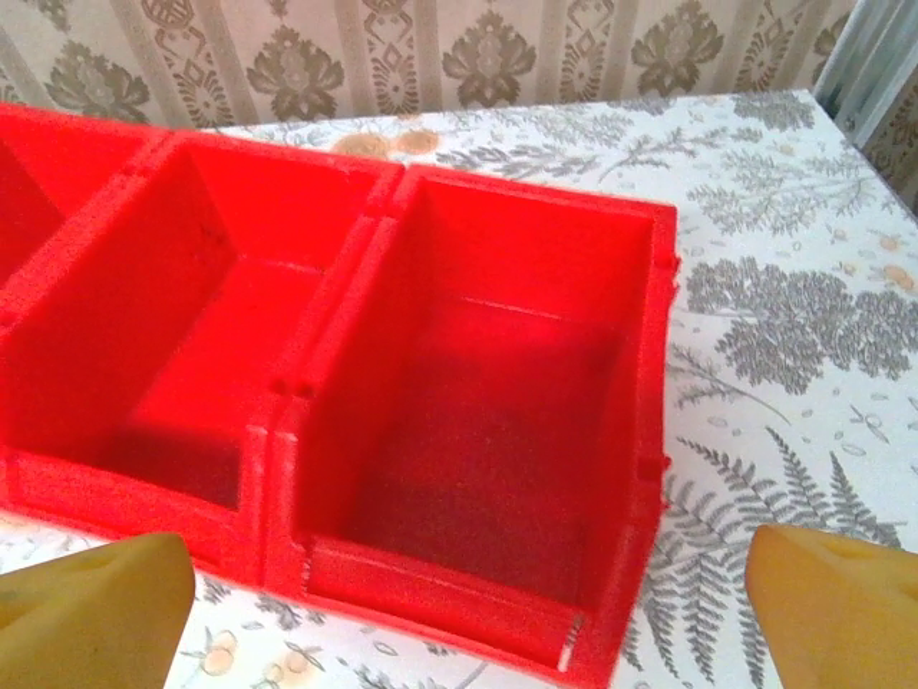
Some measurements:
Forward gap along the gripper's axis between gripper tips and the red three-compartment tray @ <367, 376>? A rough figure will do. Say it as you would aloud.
thirteen centimetres

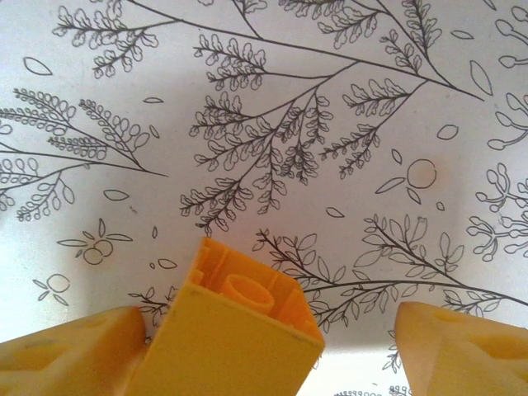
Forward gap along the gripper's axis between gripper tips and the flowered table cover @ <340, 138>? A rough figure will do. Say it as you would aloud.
two centimetres

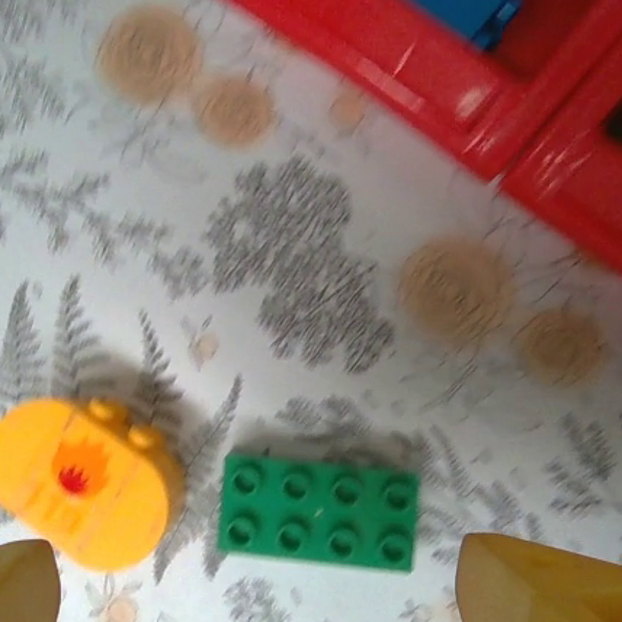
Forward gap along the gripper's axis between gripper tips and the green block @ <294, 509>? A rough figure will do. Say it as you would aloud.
seven centimetres

